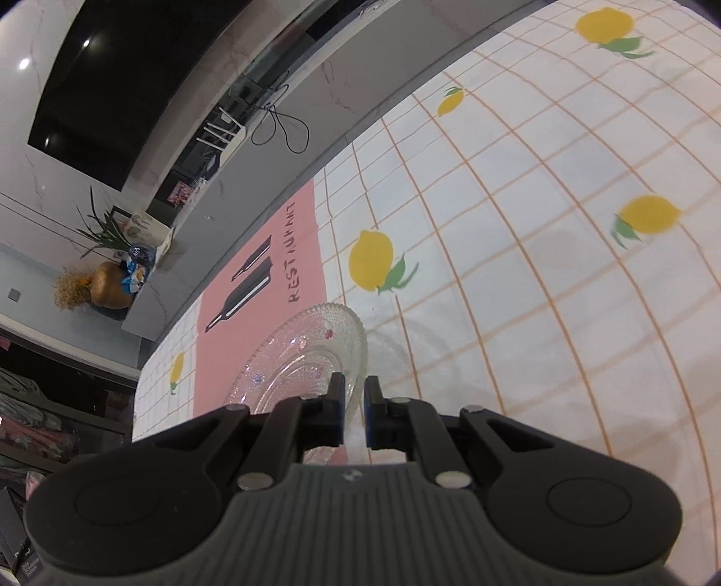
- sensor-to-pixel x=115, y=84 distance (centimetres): 94
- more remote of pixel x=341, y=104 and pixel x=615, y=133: pixel x=341, y=104
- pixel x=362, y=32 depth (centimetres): 93
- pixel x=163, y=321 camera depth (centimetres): 205
